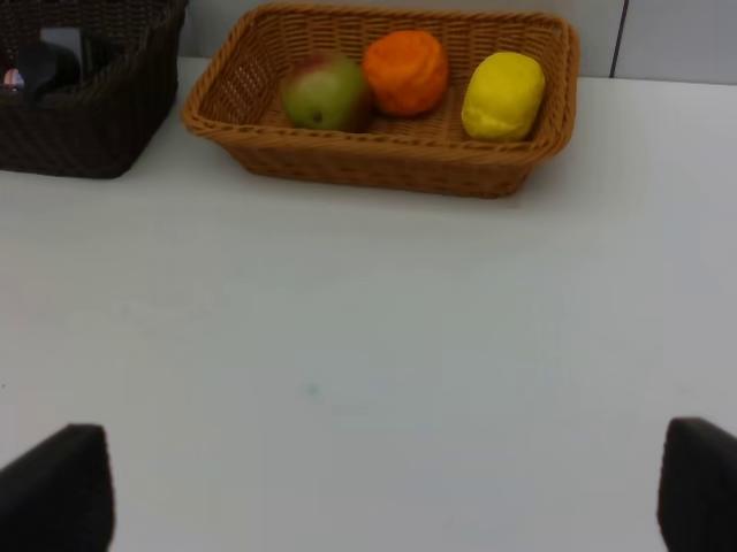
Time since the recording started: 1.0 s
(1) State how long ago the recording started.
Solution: 1.0 s
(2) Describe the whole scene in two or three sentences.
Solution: A mostly empty white surface has a tan wicker basket at the back holding three fruit-like items: one green and reddish, one orange and one yellow. Part of a dark woven basket with dark items in it shows at the upper left. Two dark, blurry shapes, likely the gripper's fingers, are at the lower corners.
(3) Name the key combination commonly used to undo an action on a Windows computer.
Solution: Ctrl+Z
(4) How far away does the orange-tan basket located at (380, 161) sit from the point where this was shot? Answer in a sentence.
Solution: That's 52.1 centimetres.
(5) Work out which of the spot at pixel (653, 454) and the spot at pixel (296, 132) is closer to the camera. Answer in a sentence.
Solution: The spot at pixel (653, 454) is nearer the lens.
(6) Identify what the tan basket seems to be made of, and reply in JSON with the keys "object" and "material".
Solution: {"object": "tan basket", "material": "woven wicker or a wicker-like material"}
(7) Does the camera see the spot at pixel (472, 330) from a shorter distance than the dark basket located at (81, 138)? Answer yes or no.
Solution: yes
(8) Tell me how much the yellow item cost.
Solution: Can't tell from the photo.
